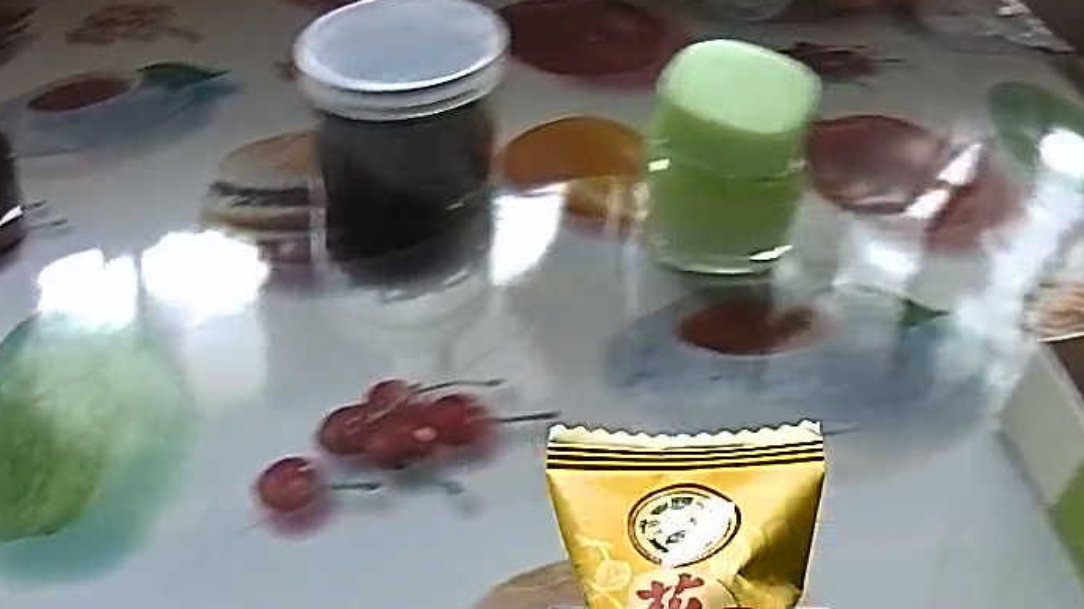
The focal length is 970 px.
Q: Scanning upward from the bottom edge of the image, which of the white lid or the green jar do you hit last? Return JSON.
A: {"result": "the white lid"}
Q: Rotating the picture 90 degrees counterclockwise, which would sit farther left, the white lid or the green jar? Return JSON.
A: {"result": "the white lid"}
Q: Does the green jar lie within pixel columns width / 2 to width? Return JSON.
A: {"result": "yes"}
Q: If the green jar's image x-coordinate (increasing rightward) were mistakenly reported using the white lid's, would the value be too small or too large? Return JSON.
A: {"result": "too small"}
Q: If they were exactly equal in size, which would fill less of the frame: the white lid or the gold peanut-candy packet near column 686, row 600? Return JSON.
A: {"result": "the white lid"}
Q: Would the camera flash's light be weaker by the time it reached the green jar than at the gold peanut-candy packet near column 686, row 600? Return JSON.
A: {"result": "yes"}
